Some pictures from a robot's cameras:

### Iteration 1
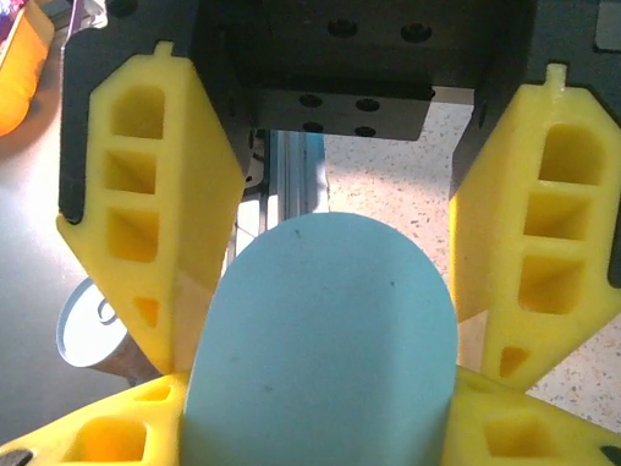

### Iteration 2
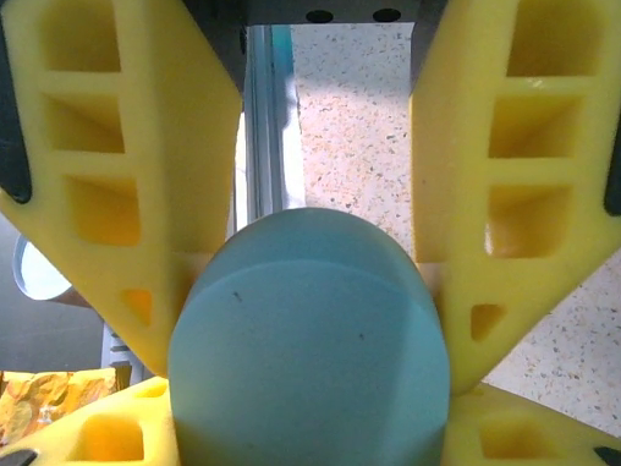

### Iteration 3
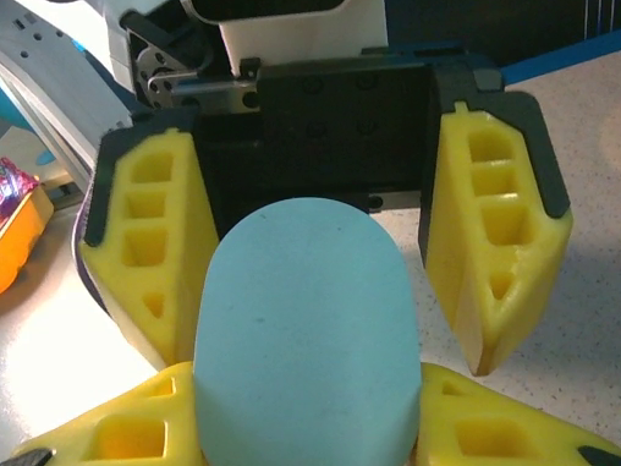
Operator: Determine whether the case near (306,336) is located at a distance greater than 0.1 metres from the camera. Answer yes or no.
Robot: No
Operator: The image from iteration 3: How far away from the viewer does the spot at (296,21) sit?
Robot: Approximately 0.143 metres
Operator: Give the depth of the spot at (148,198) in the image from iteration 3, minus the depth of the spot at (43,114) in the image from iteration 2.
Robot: 0.057 metres
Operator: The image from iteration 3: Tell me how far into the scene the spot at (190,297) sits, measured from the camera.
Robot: Approximately 0.112 metres
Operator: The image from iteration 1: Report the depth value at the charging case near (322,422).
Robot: Approximately 0.069 metres
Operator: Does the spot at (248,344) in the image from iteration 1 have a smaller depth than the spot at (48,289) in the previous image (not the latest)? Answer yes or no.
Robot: Yes
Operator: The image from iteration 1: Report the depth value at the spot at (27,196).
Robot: Approximately 0.569 metres
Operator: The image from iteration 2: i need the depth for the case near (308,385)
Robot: Approximately 0.063 metres
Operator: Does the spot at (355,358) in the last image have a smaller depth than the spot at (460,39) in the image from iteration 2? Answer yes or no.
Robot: No
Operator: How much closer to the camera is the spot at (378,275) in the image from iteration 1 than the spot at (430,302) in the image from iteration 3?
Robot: 0.369 metres
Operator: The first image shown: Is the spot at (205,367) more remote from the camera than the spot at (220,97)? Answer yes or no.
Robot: No
